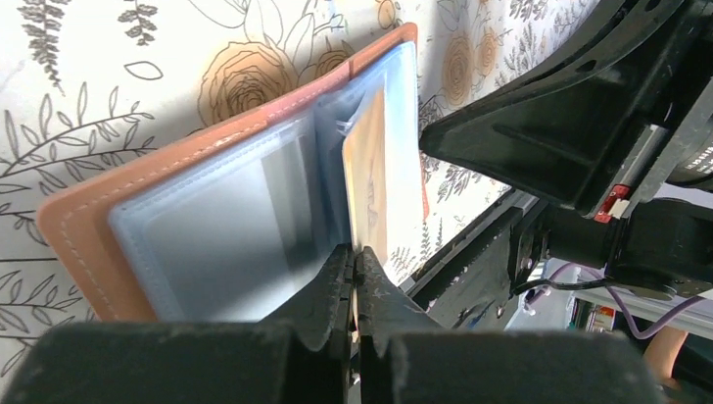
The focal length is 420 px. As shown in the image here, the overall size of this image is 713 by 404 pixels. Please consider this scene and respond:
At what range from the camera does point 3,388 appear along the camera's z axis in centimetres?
9.6

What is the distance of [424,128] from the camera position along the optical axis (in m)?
0.210

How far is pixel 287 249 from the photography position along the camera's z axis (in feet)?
0.478

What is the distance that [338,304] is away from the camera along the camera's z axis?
0.090 metres

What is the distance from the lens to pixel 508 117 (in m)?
0.196

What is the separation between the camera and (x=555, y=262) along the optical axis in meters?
0.471

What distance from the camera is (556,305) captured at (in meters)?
0.640

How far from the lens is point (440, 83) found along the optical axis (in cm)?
22.7

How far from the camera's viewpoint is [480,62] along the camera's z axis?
262mm

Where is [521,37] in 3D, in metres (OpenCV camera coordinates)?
(0.123, -0.122, 0.311)

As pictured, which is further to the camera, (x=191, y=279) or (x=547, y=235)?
(x=547, y=235)

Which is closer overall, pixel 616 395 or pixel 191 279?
pixel 616 395

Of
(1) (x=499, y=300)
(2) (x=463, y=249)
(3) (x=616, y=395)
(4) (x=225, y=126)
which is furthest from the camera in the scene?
(1) (x=499, y=300)

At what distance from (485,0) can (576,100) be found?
0.324 feet

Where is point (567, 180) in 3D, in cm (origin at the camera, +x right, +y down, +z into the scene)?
(10.3, -1.0, 20.4)

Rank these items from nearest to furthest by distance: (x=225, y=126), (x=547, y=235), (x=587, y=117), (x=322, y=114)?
1. (x=225, y=126)
2. (x=322, y=114)
3. (x=587, y=117)
4. (x=547, y=235)

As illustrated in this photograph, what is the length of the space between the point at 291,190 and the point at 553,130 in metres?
0.132

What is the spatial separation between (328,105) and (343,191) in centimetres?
3.1

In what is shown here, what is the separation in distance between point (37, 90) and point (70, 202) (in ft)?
0.081

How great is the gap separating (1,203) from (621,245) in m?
0.442

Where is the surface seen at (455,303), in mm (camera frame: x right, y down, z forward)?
(73, 75, 309)

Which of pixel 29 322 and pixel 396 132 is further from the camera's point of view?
pixel 396 132

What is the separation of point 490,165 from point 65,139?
0.175 meters
